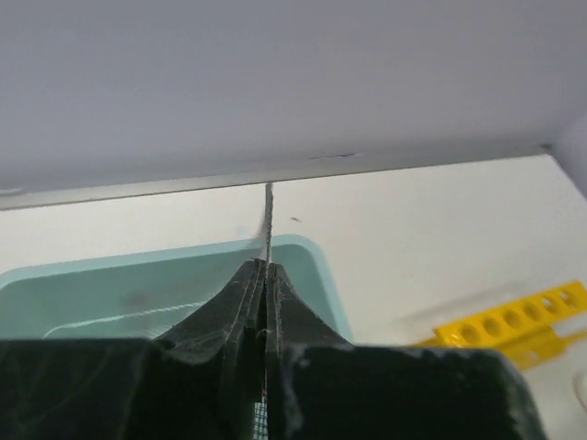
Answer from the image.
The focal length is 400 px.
Prompt: From the camera, how far is pixel <490, 104>, in inches? A rough figure will do.
Response: 27 inches.

Prompt: Is the separation between pixel <291, 332> and the camera under 6 inches? (yes/no)
Response: Yes.

Prompt: Range to pixel <537, 363>, in inches? A rough figure will do.
Response: 21 inches.

Prompt: For this image, is the camera closer to pixel <252, 58> or not, when compared with pixel <105, 286>? (yes/no)
Response: No.

